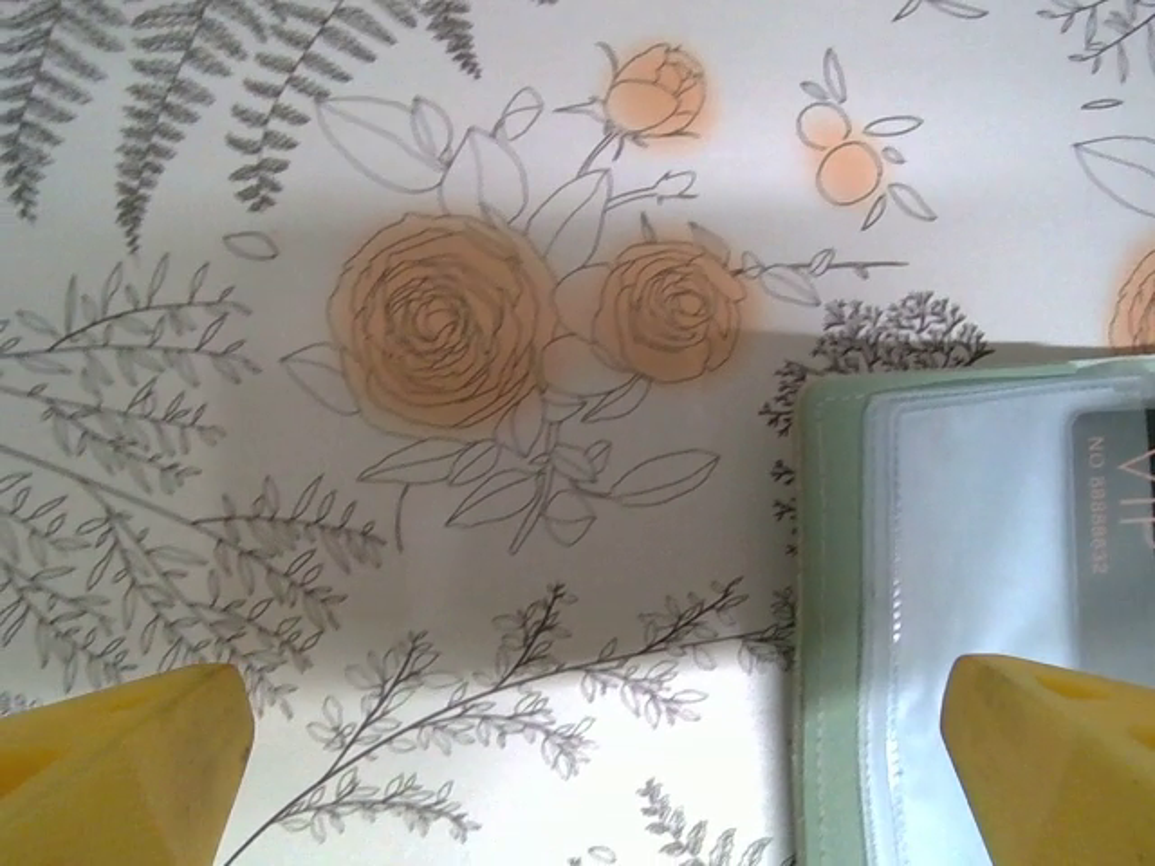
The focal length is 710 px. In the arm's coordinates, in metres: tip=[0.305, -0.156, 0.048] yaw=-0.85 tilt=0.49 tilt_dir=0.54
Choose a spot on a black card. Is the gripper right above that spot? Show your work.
Black card: pixel (1112, 442)
Going straight down, the gripper lands at: (578, 628)
Gap right in the image ~ 0.097 m
Gap up in the image ~ 0.032 m
Image right, in the arm's axes = (cos(yaw), sin(yaw)) = (cos(-0.85), sin(-0.85)) = (0.660, -0.751)
Image up, in the arm's axes = (-sin(yaw), cos(yaw)) = (0.751, 0.660)
Move = gap right * image right + gap up * image up = 0.097 * (0.660, -0.751) + 0.032 * (0.751, 0.660) = (0.088, -0.052) m
New position = tip + move = (0.305, -0.156) + (0.088, -0.052) = (0.393, -0.208) m
Length of the move = sqrt(0.088**2 + (-0.052)**2) = 0.102 m
Lined up (within 0.02 m)? 0.102 >= 0.02, so no
